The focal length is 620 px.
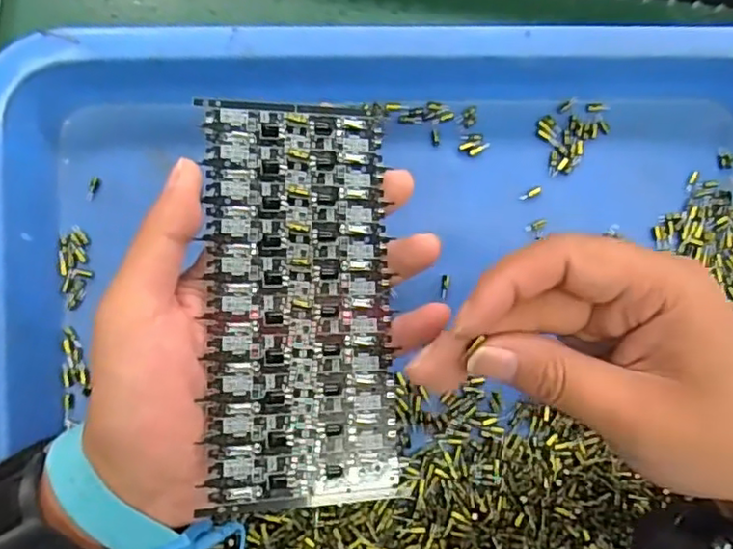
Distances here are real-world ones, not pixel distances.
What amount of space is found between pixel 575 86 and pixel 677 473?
23.0 cm

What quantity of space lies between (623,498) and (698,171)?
19.3cm

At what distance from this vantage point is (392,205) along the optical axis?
0.27 m

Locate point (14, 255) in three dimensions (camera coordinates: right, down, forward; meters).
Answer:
(-0.175, -0.009, 0.317)

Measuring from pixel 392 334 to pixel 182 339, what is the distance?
0.275 ft

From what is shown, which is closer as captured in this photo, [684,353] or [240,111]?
[684,353]

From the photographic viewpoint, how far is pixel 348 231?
0.27 m

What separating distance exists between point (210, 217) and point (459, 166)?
155 mm

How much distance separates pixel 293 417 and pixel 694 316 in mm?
152

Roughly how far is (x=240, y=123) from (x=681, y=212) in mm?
252

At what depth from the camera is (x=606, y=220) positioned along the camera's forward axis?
352 millimetres

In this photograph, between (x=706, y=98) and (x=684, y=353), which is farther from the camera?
(x=706, y=98)

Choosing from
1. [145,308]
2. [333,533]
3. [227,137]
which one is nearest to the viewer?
[145,308]

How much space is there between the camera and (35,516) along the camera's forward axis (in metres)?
0.24

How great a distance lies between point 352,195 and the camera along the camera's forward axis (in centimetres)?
27.1

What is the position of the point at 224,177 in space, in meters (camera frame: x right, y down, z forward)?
(-0.059, -0.040, 0.260)

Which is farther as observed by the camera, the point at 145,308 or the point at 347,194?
the point at 347,194

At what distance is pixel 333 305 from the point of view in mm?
260

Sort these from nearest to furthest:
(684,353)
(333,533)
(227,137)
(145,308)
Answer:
(684,353), (145,308), (227,137), (333,533)

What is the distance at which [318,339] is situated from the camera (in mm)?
257

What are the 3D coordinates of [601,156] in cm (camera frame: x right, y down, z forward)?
(13.5, -6.8, 35.3)

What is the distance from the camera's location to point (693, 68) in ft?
1.12

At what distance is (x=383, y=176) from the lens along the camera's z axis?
27.4 centimetres
